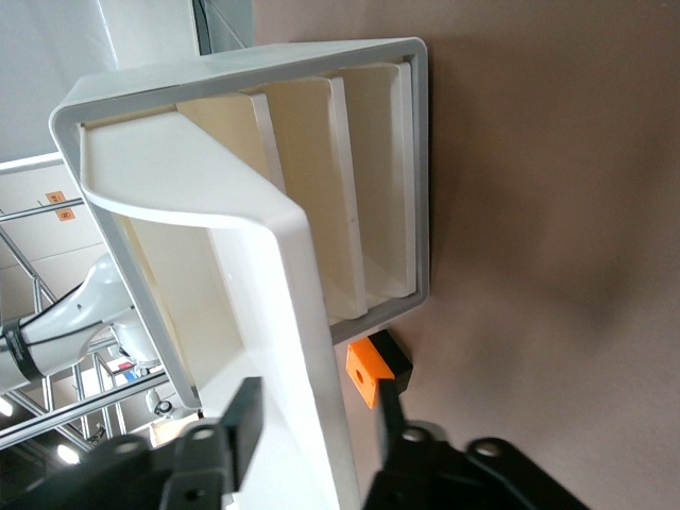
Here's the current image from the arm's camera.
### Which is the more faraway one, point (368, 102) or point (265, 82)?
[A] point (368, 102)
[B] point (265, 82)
A

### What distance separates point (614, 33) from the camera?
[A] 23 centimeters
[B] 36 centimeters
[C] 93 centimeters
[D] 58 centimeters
A

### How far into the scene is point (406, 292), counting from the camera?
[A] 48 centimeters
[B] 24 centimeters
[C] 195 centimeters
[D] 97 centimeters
A

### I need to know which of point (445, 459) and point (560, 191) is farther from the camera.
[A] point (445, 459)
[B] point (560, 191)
B

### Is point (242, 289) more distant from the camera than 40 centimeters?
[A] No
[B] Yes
A

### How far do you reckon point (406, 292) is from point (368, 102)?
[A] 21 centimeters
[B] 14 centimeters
A

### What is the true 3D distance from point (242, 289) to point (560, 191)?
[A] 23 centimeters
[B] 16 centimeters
A

